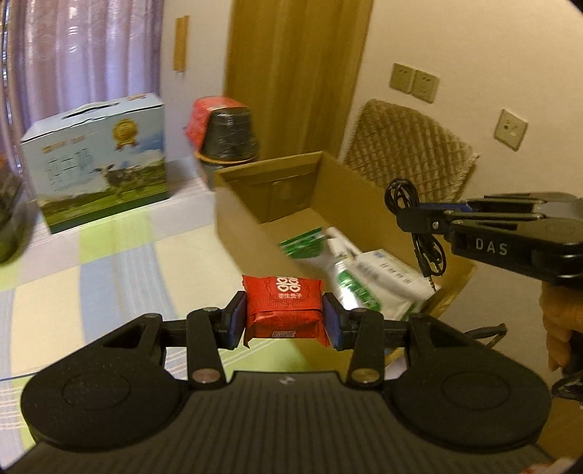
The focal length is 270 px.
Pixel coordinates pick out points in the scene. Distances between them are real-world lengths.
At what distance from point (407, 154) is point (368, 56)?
39.4 centimetres

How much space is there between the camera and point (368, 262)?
1.255ft

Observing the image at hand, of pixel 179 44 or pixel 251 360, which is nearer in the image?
pixel 251 360

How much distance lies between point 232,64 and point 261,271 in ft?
1.792

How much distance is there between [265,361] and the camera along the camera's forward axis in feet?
1.028

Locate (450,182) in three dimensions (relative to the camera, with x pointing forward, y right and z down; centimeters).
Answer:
(65.4, 45.7, -13.9)

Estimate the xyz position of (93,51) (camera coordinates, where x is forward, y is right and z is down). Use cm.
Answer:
(80.8, -90.3, -84.4)

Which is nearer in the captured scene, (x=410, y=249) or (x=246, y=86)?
(x=410, y=249)

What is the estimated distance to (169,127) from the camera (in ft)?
3.700

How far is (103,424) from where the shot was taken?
0.036 metres

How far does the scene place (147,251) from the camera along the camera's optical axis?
0.416 meters

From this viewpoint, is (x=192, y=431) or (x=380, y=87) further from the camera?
(x=380, y=87)

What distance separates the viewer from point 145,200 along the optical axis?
0.497 metres

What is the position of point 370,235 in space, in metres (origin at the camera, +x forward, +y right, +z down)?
(0.456, 0.144, 0.005)

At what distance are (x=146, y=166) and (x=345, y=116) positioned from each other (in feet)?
2.503

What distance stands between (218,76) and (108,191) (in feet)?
1.396

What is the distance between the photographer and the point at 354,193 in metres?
0.458

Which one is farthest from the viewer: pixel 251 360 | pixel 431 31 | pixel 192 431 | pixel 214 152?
pixel 431 31

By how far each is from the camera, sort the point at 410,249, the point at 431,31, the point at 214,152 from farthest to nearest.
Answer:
1. the point at 431,31
2. the point at 214,152
3. the point at 410,249

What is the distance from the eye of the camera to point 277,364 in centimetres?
31.1

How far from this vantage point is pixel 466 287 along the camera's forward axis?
0.766 m

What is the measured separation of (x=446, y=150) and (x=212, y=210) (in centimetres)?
63.6

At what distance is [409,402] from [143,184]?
54.1 cm
